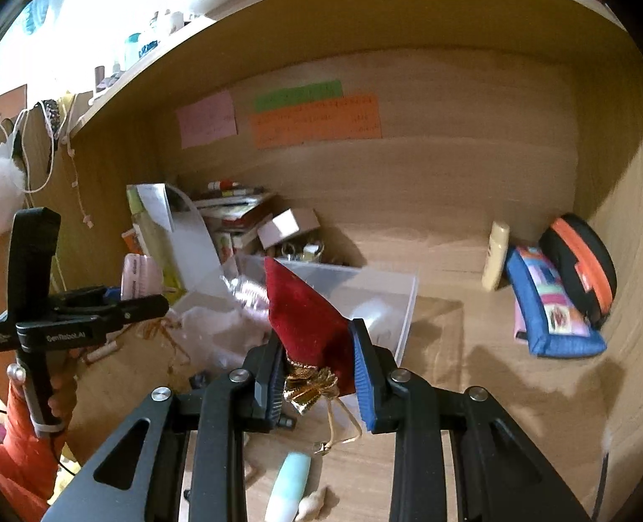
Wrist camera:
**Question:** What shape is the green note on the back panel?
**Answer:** A long, thin rectangle

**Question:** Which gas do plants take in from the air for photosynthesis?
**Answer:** Plants take in carbon dioxide for photosynthesis.

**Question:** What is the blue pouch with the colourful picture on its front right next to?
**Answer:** A black and orange case

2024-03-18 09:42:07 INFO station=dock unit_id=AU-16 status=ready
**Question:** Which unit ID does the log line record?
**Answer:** AU-16

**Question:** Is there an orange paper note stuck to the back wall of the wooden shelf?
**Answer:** Yes, an orange note is stuck to the back wall.

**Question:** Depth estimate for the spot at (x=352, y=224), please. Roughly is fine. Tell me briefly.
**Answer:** Along the camera's viewing axis, the spot at (x=352, y=224) is 413 millimetres out.

